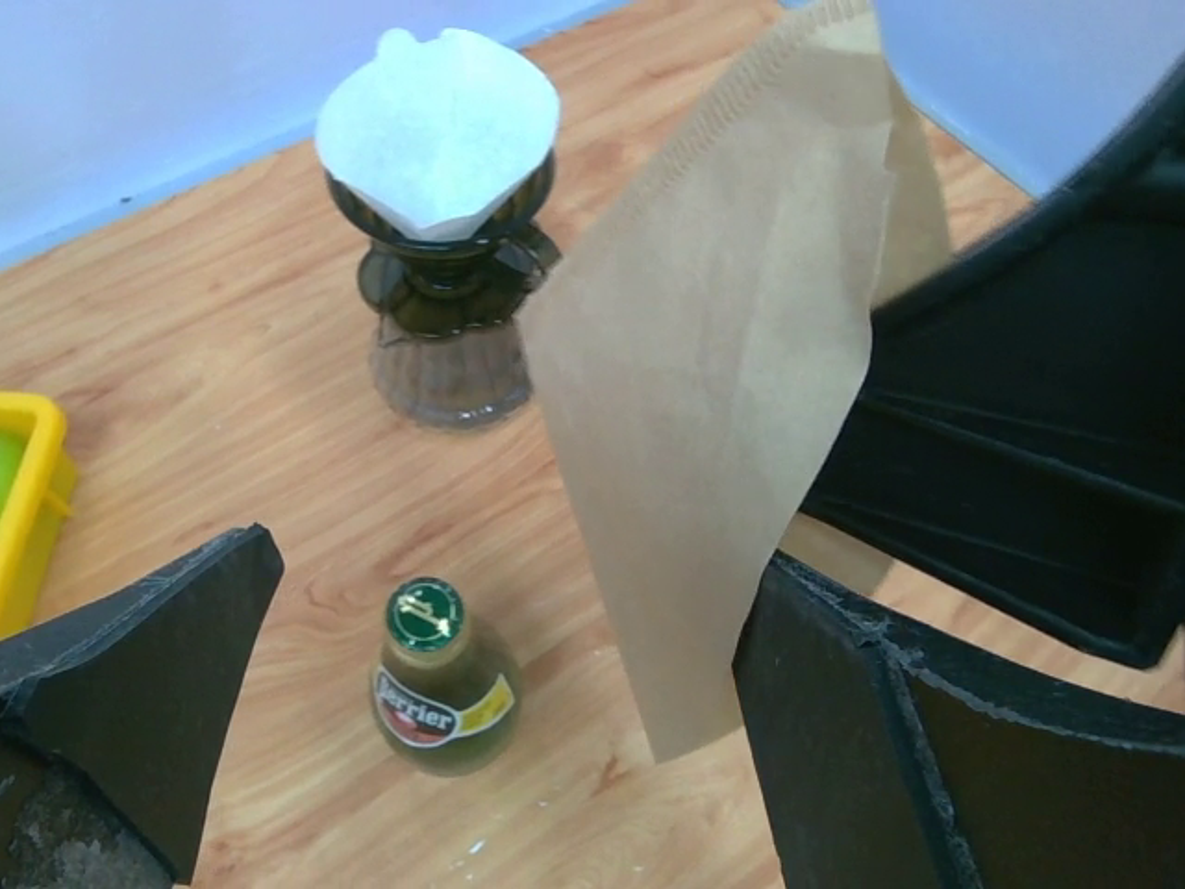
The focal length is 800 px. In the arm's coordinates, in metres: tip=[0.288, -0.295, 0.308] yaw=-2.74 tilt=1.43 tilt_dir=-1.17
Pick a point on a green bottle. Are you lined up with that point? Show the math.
Green bottle: at (445, 675)
Spot straight below the gripper: (503, 784)
Error right in the image ≈ -0.019 m
Error up in the image ≈ 0.015 m
Image right, in the arm's axes = (cos(yaw), sin(yaw)) = (cos(-2.74), sin(-2.74)) = (-0.920, -0.391)
Image up, in the arm's axes = (-sin(yaw), cos(yaw)) = (0.391, -0.920)
Move = error right × image right + error up × image up = -0.019 × (-0.920, -0.391) + 0.015 × (0.391, -0.920) = (0.023, -0.006) m
New position = tip + move = (0.288, -0.295) + (0.023, -0.006) = (0.311, -0.301) m
Length of the move = √(0.023² + (-0.006)²) = 0.024 m
Lined up (within 0.02 m)? 0.024 ≥ 0.02, so no
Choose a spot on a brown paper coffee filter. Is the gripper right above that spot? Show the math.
Brown paper coffee filter: at (773, 226)
Spot straight below the gripper: (503, 784)
Error right in the image ≈ 0.046 m
Error up in the image ≈ 0.035 m
Image right, in the arm's axes = (cos(yaw), sin(yaw)) = (cos(-2.74), sin(-2.74)) = (-0.920, -0.391)
Image up, in the arm's axes = (-sin(yaw), cos(yaw)) = (0.391, -0.920)
Move = error right × image right + error up × image up = 0.046 × (-0.920, -0.391) + 0.035 × (0.391, -0.920) = (-0.029, -0.050) m
New position = tip + move = (0.288, -0.295) + (-0.029, -0.050) = (0.259, -0.345) m
Length of the move = √((-0.029)² + (-0.050)²) = 0.058 m
Lined up (within 0.02 m)? 0.058 ≥ 0.02, so no
